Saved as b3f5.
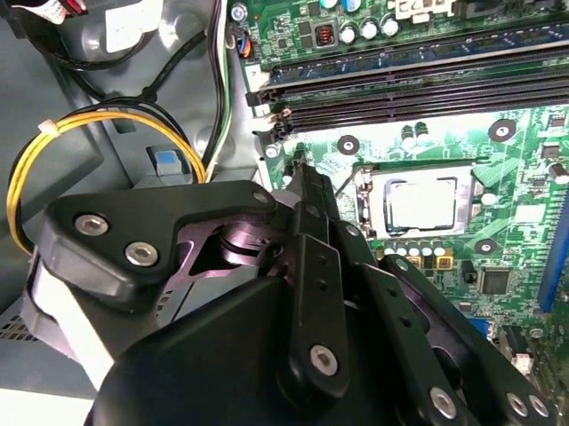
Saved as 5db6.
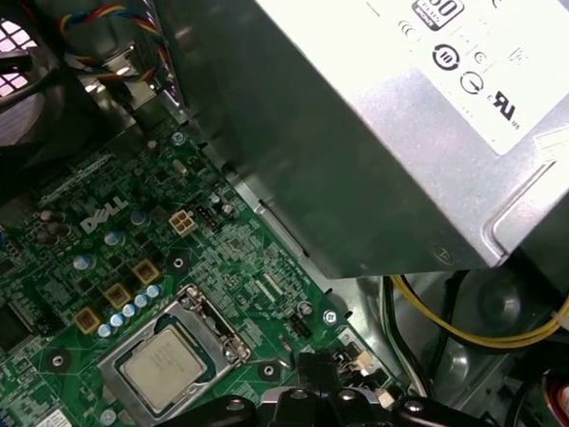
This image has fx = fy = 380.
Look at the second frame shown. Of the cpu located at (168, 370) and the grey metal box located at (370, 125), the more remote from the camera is the cpu.
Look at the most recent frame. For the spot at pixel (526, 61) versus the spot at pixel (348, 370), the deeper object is the spot at pixel (348, 370).
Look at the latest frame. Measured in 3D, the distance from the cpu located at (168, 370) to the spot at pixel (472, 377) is 173 millimeters.
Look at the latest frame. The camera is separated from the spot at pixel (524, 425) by 214 millimeters.
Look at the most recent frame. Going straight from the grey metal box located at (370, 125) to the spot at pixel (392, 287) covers 164 millimeters.
